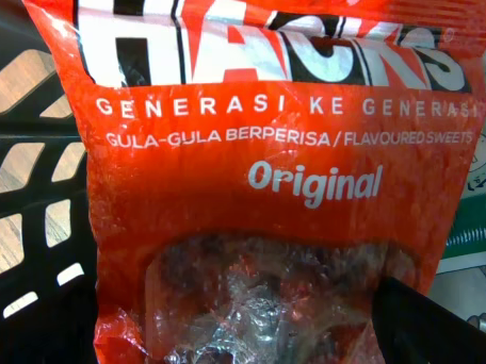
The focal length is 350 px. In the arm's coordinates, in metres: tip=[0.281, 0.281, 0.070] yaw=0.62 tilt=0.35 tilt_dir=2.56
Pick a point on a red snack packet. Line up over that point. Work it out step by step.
Red snack packet: at (277, 98)
Going straight down, the gripper lands at: (227, 295)
Gap right in the image: about 0.012 m
Gap up in the image: about 0.052 m
Image right, in the arm's axes = (cos(yaw), sin(yaw)) = (cos(0.62), sin(0.62)) = (0.814, 0.581)
Image up, in the arm's axes = (-sin(yaw), cos(yaw)) = (-0.581, 0.814)
Move = gap right * image right + gap up * image up = 0.012 * (0.814, 0.581) + 0.052 * (-0.581, 0.814) = (-0.020, 0.049) m
Goal = tip + move = (0.281, 0.281) + (-0.020, 0.049) = (0.261, 0.330) m
Distance to move = sqrt((-0.020)^2 + 0.049^2) = 0.053 m
Lined up before moving (within 0.02 m)? 0.053 >= 0.02, so no
